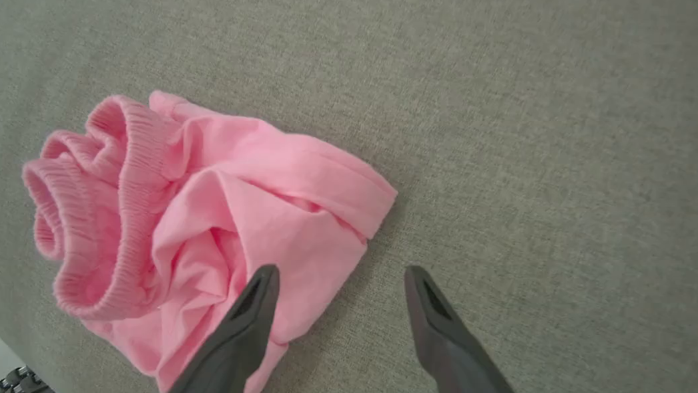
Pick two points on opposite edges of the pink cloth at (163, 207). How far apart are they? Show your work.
Real size: about 16.4 cm
Opposite edges: (56, 131), (318, 317)
Apparent size = sqrt((318 - 56)^2 + (317 - 131)^2) = 321 px
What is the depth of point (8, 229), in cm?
25.3
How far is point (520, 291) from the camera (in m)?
0.157
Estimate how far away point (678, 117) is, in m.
0.156
